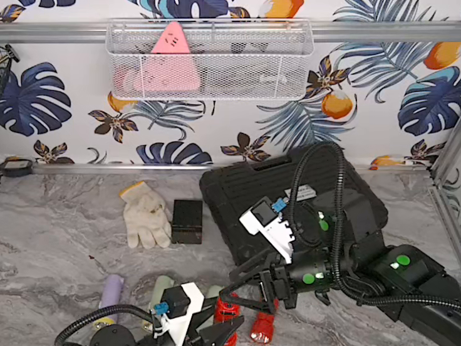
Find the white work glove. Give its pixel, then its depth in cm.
(148, 219), 112.4 cm
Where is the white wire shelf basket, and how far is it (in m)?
(166, 59), 0.936 m
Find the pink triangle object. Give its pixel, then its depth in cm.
(170, 62), 93.8 cm
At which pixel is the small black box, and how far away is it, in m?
(186, 214), 1.099 m
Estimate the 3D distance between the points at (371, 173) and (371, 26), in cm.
40.8
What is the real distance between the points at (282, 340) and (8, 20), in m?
0.855
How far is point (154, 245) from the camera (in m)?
1.082
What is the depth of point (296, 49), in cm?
96.5
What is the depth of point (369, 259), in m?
0.590
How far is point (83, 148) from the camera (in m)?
1.253
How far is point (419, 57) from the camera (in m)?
1.027
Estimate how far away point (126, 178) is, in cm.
122.6
